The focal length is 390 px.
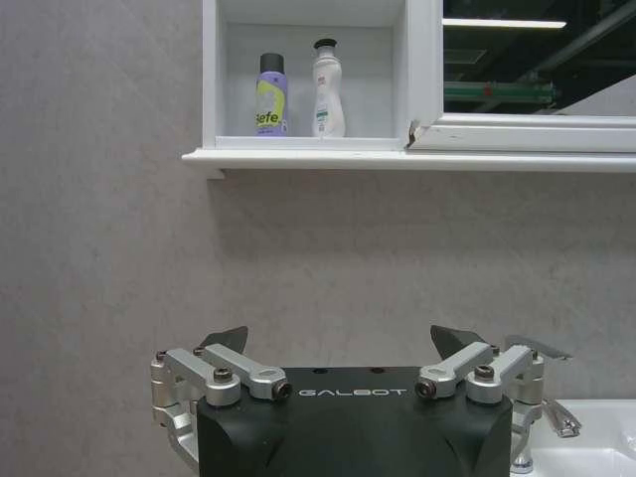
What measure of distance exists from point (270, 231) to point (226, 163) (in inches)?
5.97

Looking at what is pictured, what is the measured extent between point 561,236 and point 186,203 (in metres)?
0.622

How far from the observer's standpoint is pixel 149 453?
0.622 m

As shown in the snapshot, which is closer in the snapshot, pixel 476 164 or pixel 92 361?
pixel 476 164

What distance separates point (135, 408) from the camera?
621mm

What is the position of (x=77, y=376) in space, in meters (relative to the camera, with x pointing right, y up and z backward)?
(-0.387, -0.212, -0.617)

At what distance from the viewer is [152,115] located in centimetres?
61.9

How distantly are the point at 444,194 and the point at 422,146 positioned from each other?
143 millimetres

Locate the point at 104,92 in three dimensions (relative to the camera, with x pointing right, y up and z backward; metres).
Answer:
(-0.342, 0.242, -0.616)

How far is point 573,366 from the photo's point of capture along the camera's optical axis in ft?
2.131

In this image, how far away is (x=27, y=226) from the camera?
61.2cm

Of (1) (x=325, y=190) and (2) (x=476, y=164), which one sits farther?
(1) (x=325, y=190)

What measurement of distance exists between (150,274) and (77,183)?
0.612ft

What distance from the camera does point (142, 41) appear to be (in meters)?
0.618

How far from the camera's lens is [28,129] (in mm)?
612

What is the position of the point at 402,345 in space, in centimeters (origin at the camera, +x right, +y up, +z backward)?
(13.7, -16.6, -63.6)

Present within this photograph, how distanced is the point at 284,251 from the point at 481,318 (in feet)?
1.125

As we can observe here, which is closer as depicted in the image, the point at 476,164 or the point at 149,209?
the point at 476,164

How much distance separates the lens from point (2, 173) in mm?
611

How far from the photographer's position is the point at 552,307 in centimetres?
64.7

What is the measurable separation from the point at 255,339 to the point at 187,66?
0.453 meters
